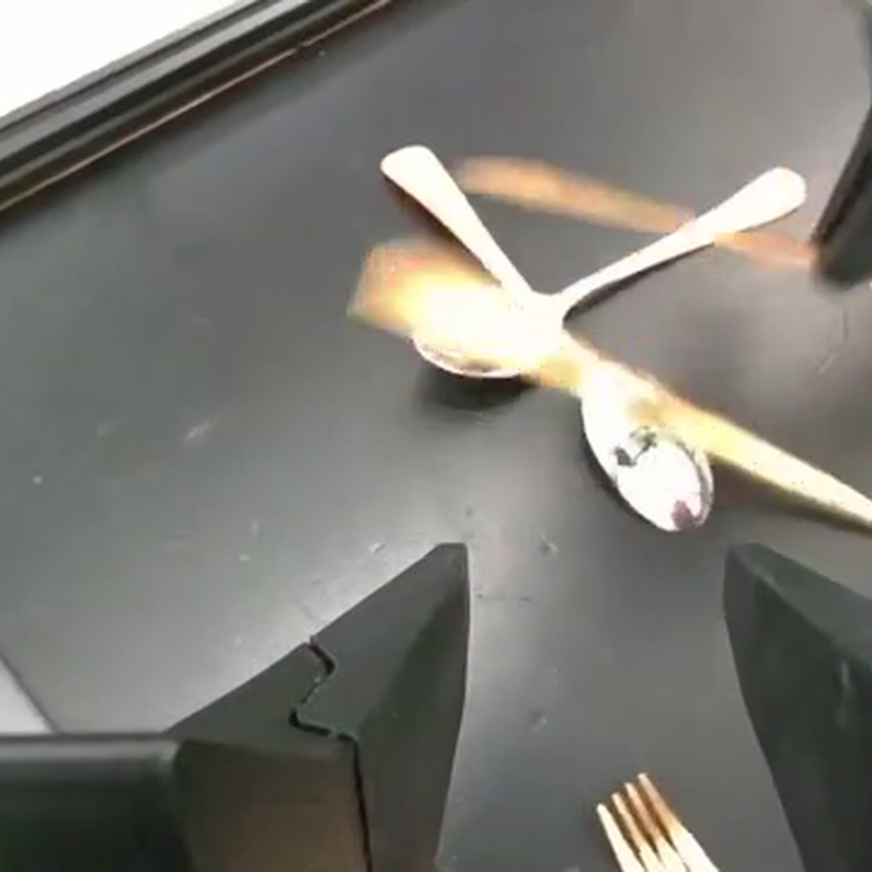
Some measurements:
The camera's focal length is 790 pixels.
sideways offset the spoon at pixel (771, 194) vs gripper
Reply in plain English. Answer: Measured sideways from the fingers, the position of the spoon at pixel (771, 194) is 0.100 metres to the right.
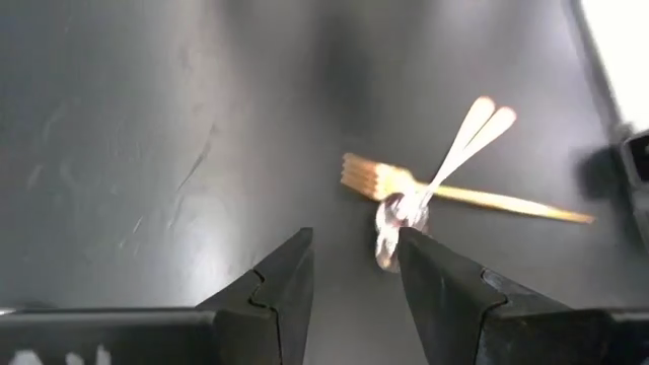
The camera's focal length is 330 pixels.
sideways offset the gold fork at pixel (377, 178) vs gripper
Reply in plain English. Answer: Measured sideways from the fingers, the position of the gold fork at pixel (377, 178) is 0.028 metres to the right.
